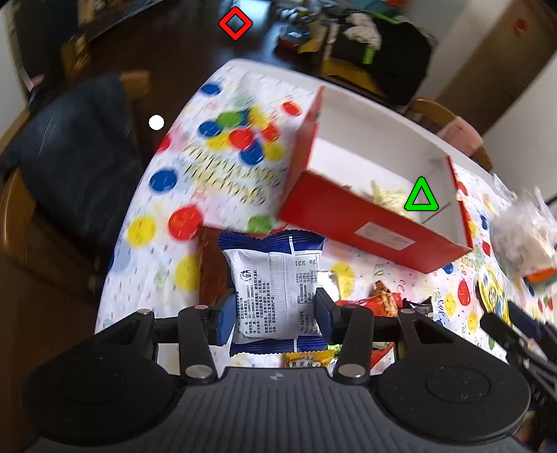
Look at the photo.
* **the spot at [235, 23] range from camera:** 2.30m
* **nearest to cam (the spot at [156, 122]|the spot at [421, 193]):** the spot at [421, 193]
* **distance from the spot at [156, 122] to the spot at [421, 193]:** 1.42m
